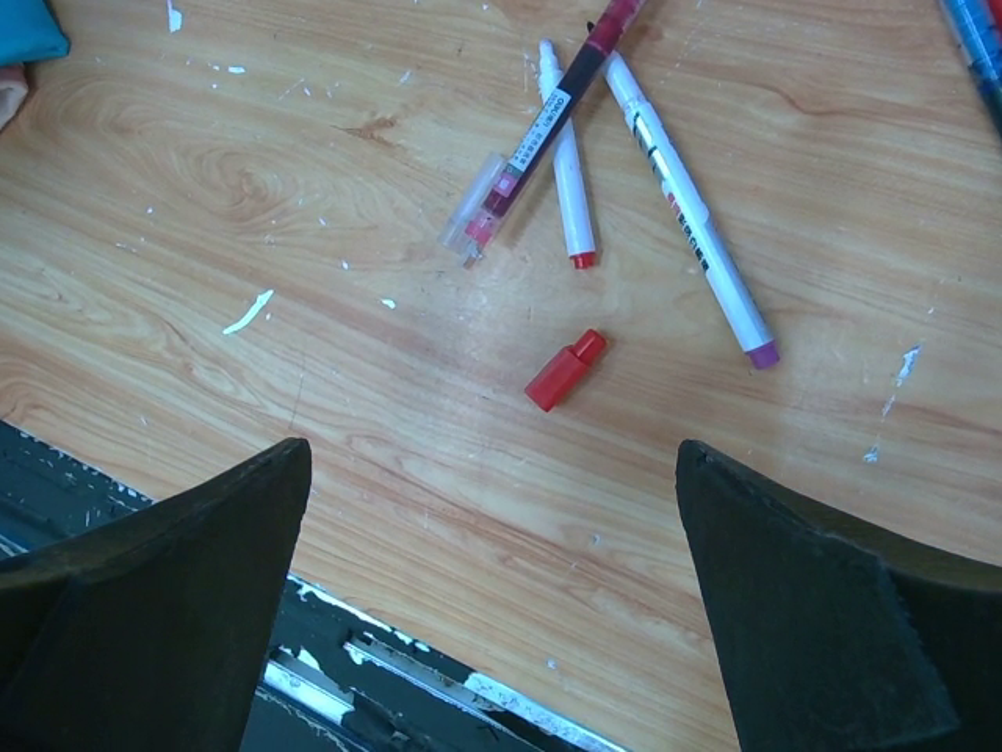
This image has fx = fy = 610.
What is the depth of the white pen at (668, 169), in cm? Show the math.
Physical size ≈ 12.0 cm
Edge pixels: (610, 56), (769, 365)
Size in the image = √((769 − 610)² + (365 − 56)²) = 348 px
Distance = focal length × physical size / size in the image = 610 × 12.0 / 348 = 21.0 cm
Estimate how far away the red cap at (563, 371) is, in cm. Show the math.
Physical size ≈ 3.3 cm
Edge pixels: (536, 401), (597, 334)
Size in the image = √((597 − 536)² + (401 − 334)²) = 91 px
Distance = focal length × physical size / size in the image = 610 × 3.3 / 91 = 22.1 cm
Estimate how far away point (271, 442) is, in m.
0.28
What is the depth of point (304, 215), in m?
0.26
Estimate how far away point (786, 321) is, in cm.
21.1
